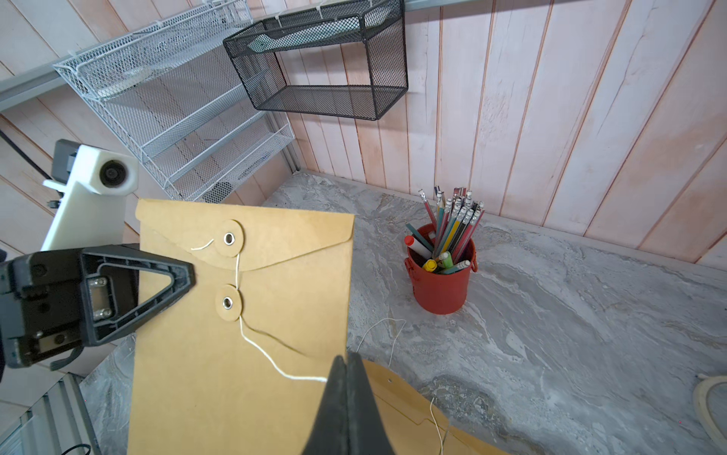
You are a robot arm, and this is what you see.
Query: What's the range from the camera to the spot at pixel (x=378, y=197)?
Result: 67.2cm
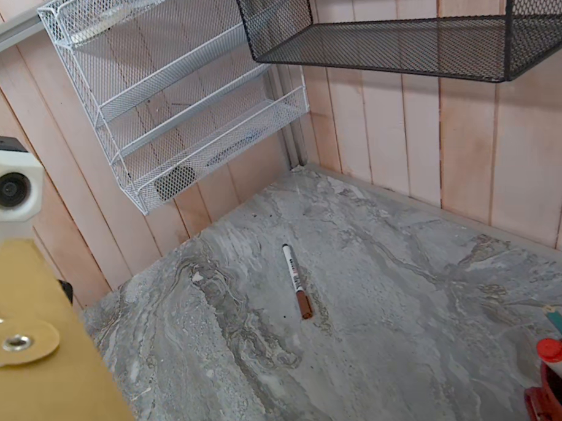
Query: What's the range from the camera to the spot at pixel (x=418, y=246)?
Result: 63.9cm
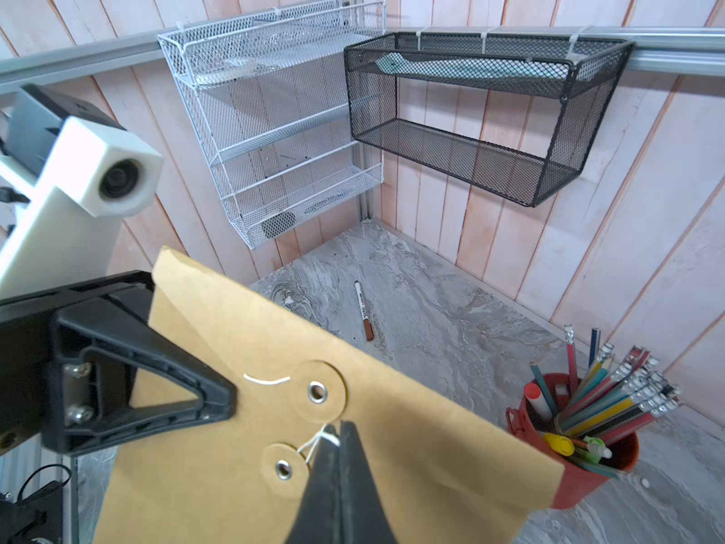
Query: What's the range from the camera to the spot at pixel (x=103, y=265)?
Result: 14.2cm
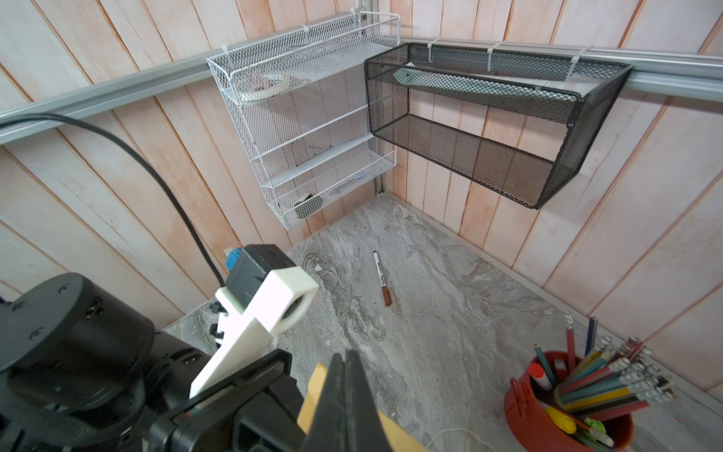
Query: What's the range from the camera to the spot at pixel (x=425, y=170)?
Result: 67.7cm
